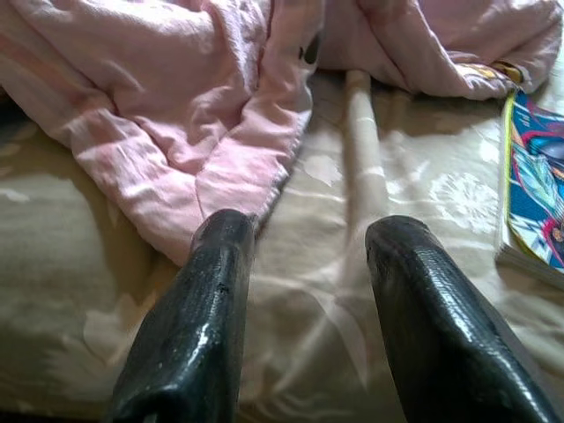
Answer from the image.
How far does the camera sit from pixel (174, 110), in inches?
It's roughly 9.6 in from the lens.

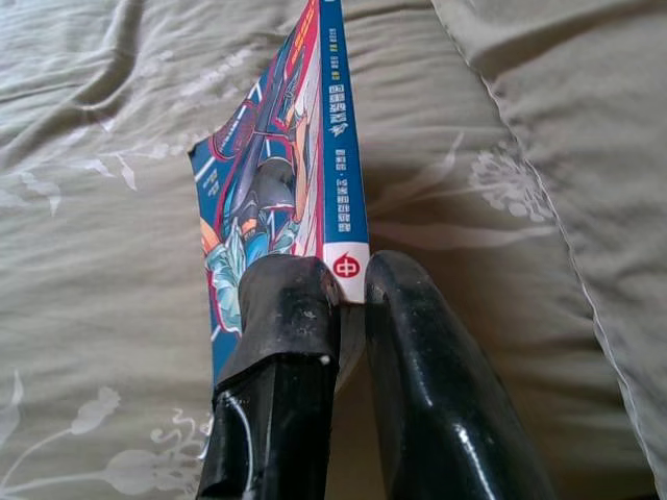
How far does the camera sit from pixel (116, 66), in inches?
It's roughly 14.5 in from the lens.

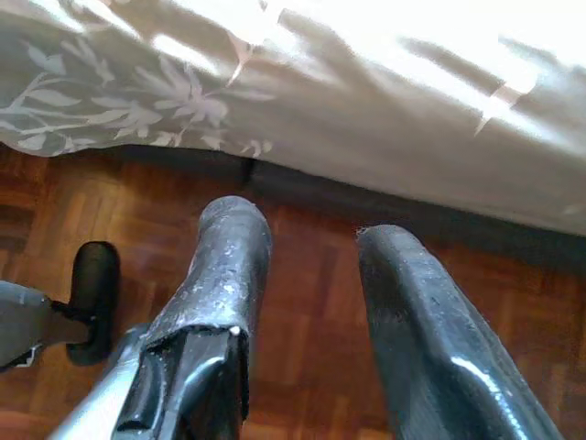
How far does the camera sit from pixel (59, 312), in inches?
It's roughly 19.8 in from the lens.

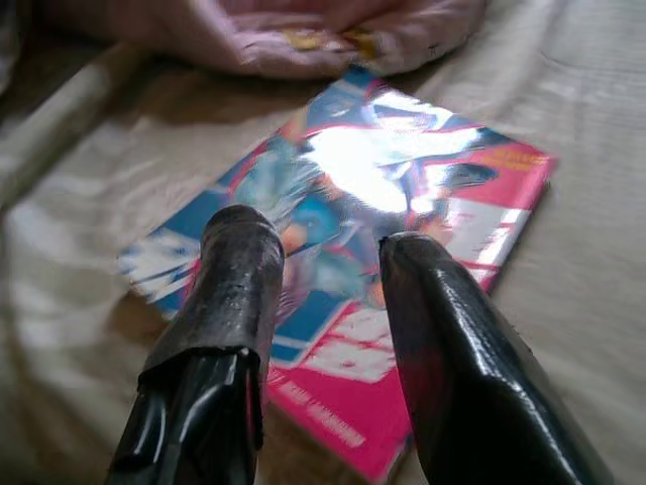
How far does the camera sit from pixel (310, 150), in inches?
It's roughly 9.7 in from the lens.

